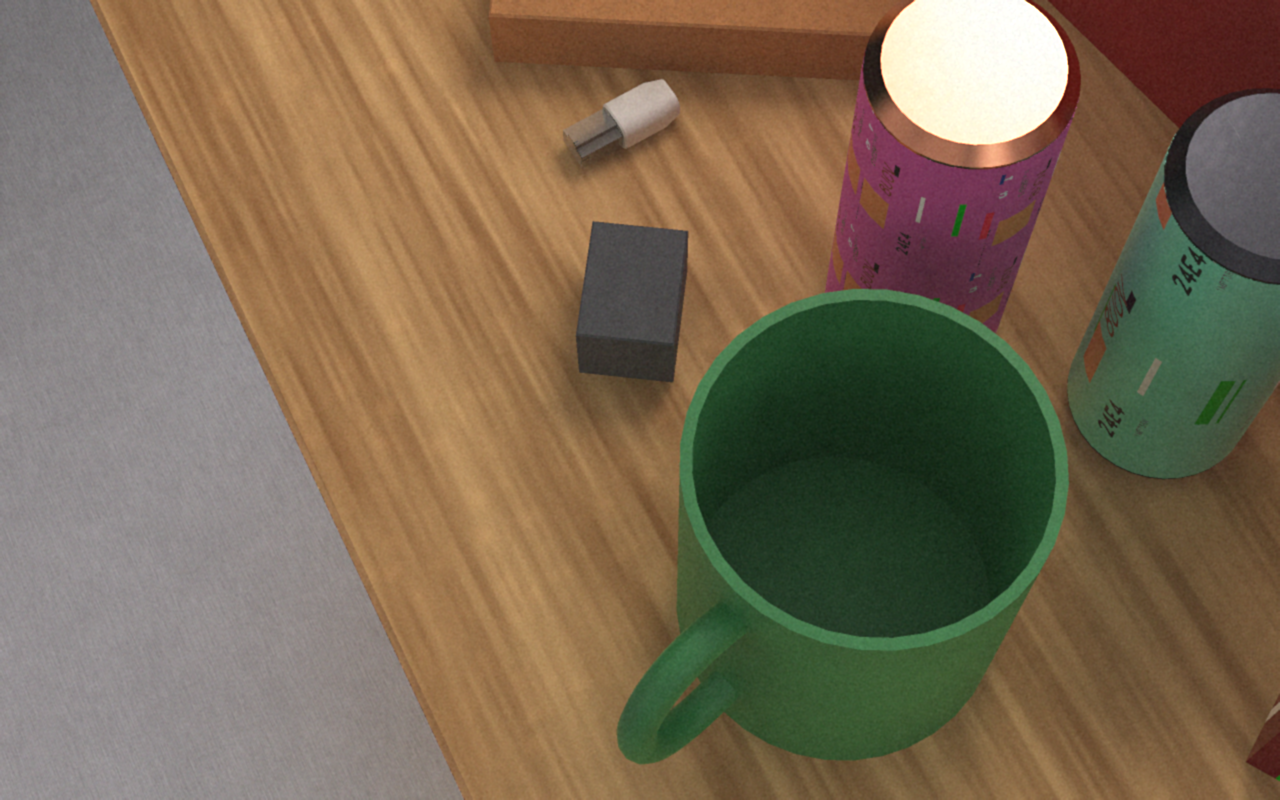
What's the distance from my viewpoint to the plug near x=622, y=122? Measure in millimetres.
622
Tell me how far into the scene the mug near x=851, y=528 sits, measured from the camera. Measure in millimetres.
578
What's the distance from my viewpoint to the can near x=953, y=150? Measure in millimetres.
479
